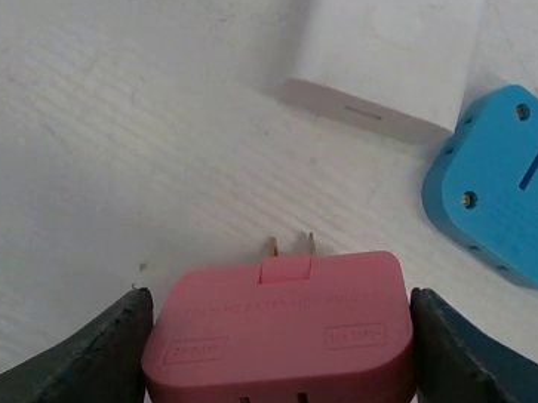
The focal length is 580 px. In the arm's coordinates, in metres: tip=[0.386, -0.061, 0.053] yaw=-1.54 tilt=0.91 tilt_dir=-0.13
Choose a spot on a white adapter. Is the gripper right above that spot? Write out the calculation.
White adapter: at (393, 18)
Spot straight below the gripper: (287, 304)
Error right in the image ≈ 0.033 m
Error up in the image ≈ 0.081 m
Image right, in the arm's axes = (cos(yaw), sin(yaw)) = (cos(-1.54), sin(-1.54)) = (0.031, -1.000)
Image up, in the arm's axes = (-sin(yaw), cos(yaw)) = (1.000, 0.031)
Move = error right * image right + error up * image up = 0.033 * (0.031, -1.000) + 0.081 * (1.000, 0.031) = (0.082, -0.030) m
Goal = tip + move = (0.386, -0.061) + (0.082, -0.030) = (0.468, -0.091) m
Length of the move = sqrt(0.082^2 + (-0.030)^2) = 0.087 m
Lined up (within 0.02 m)? 0.087 >= 0.02, so no
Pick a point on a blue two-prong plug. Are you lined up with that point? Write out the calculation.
Blue two-prong plug: at (519, 188)
Spot straight below the gripper: (287, 304)
Error right in the image ≈ 0.082 m
Error up in the image ≈ 0.033 m
Image right, in the arm's axes = (cos(yaw), sin(yaw)) = (cos(-1.54), sin(-1.54)) = (0.031, -1.000)
Image up, in the arm's axes = (-sin(yaw), cos(yaw)) = (1.000, 0.031)
Move = error right * image right + error up * image up = 0.082 * (0.031, -1.000) + 0.033 * (1.000, 0.031) = (0.036, -0.081) m
Goal = tip + move = (0.386, -0.061) + (0.036, -0.081) = (0.422, -0.142) m
Length of the move = sqrt(0.036^2 + (-0.081)^2) = 0.089 m
Lined up (within 0.02 m)? 0.089 >= 0.02, so no
